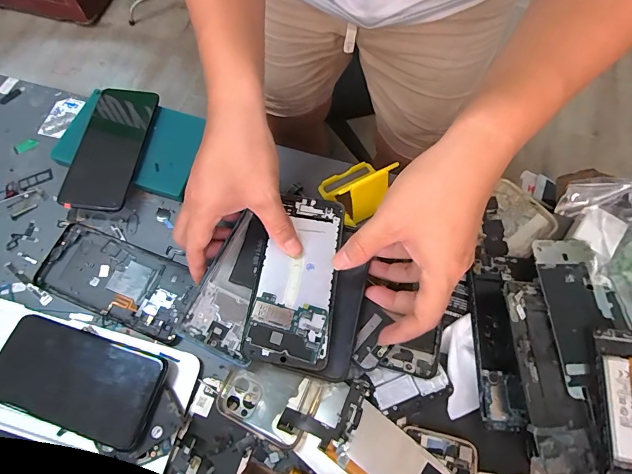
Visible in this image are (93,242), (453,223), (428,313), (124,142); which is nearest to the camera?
(453,223)

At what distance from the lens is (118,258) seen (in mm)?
388

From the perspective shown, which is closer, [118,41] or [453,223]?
[453,223]

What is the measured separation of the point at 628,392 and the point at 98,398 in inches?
17.69

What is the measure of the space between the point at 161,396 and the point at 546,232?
0.417 metres

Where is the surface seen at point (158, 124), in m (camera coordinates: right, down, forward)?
(-0.187, -0.133, 0.434)

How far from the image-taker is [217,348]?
0.334 metres

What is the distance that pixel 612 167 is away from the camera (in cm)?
132.5

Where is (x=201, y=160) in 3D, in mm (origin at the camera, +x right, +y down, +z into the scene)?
(-94, -63, 302)

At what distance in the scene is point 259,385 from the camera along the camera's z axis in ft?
1.130

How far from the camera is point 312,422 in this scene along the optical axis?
32.2 centimetres

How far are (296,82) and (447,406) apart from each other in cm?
51.1

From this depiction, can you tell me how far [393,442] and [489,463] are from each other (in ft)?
0.289

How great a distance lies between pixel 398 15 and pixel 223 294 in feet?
1.230

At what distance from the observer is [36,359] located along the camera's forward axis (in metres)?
0.337

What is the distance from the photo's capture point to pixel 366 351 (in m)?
0.342

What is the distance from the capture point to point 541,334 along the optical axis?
0.357m

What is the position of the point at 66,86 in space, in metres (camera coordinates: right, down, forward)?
(-0.954, -0.574, 1.377)

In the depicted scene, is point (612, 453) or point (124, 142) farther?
point (124, 142)

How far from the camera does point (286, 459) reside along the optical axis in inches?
13.16

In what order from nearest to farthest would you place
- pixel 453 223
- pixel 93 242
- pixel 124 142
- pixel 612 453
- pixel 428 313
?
pixel 453 223 → pixel 428 313 → pixel 612 453 → pixel 93 242 → pixel 124 142

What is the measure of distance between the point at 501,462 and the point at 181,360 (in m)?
0.295

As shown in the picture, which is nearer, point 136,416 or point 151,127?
point 136,416
